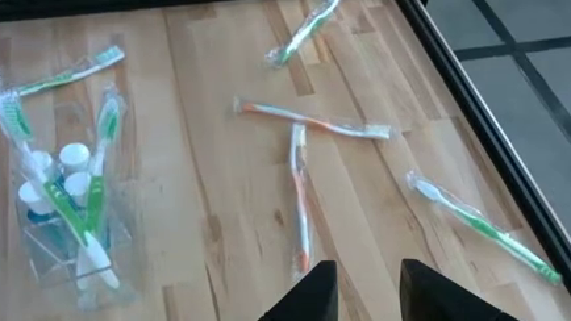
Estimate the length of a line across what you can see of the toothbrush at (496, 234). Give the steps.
True size: about 20.0 cm
Opposite edges: (407, 174), (560, 278)
Apparent size = sqrt((560 - 407)^2 + (278 - 174)^2) = 185 px
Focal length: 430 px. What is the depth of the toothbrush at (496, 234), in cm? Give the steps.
Distance from the camera = focal length * true size / apparent size = 430 * 20.0 / 185 = 46.5 cm
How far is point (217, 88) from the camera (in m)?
0.54
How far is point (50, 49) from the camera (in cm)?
53.5
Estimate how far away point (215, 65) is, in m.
0.56
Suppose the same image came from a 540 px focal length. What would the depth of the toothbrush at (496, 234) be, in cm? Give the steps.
Distance from the camera = focal length * true size / apparent size = 540 * 20.0 / 185 = 58.4 cm
